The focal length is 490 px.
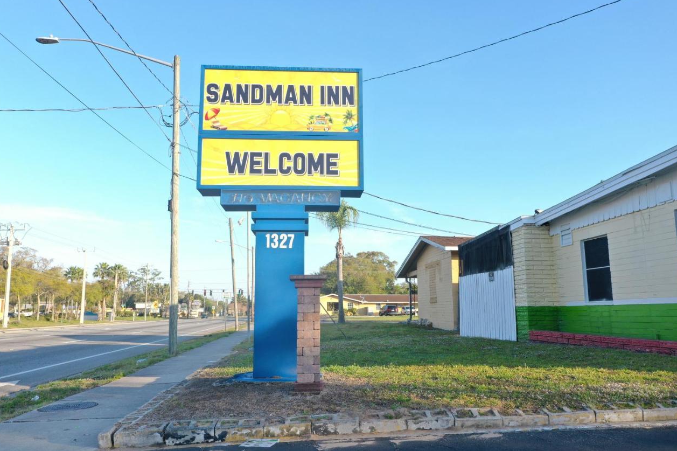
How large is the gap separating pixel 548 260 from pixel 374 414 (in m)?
10.9

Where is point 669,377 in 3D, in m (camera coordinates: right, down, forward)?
(5.12, 2.35, 7.59)

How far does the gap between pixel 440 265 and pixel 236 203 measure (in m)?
17.2

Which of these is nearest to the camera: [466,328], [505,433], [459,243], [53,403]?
[505,433]

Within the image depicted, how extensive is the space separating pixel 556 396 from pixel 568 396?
0.16 m

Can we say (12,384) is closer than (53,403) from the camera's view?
No

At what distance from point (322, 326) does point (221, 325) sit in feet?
58.7

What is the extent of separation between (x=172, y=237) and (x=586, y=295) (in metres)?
12.9

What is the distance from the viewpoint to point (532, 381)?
7.75m

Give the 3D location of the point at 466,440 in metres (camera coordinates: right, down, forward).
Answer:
(1.42, 2.38, 5.43)

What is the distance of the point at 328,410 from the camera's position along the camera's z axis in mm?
6439

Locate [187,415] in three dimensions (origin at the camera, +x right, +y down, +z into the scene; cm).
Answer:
(-198, 249, 640)

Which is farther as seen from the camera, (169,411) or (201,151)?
(201,151)

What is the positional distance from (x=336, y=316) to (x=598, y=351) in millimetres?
50104

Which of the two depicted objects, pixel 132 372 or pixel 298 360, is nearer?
pixel 298 360

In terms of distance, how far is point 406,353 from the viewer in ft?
42.2

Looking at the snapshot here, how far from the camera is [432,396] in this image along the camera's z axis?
6939 millimetres

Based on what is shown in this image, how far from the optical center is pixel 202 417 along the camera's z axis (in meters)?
6.27

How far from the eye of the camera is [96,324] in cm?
5876

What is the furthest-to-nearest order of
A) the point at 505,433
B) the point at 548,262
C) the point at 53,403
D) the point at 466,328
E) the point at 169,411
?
the point at 466,328
the point at 548,262
the point at 53,403
the point at 169,411
the point at 505,433

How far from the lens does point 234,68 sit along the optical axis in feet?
32.4

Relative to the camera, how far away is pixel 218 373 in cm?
1043

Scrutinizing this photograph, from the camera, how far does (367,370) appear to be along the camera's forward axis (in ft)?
31.8
